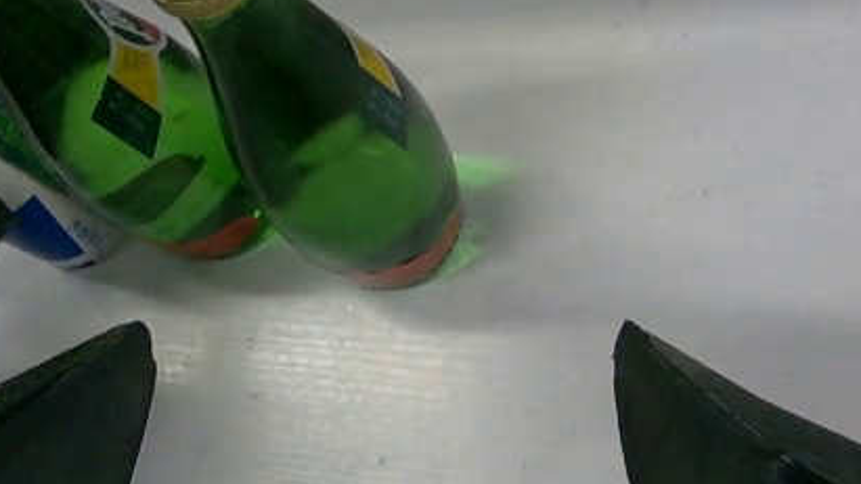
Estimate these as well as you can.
(1) does the gripper's pointing line pass within 2 centimetres of the green bottle at pixel x=342, y=156
Solution: No
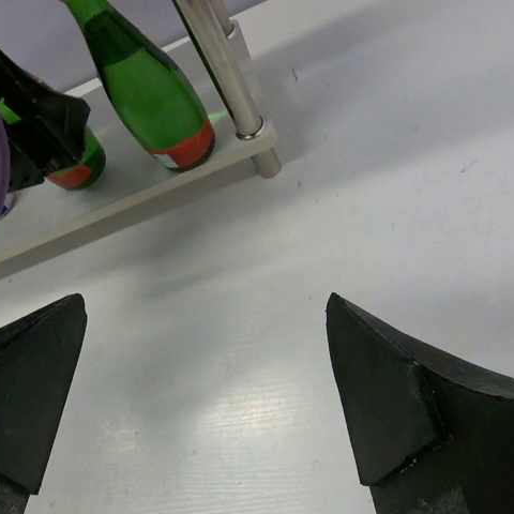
(2) does the gripper's pointing line pass within 3 centimetres of the green bottle at pixel x=156, y=102
Solution: No
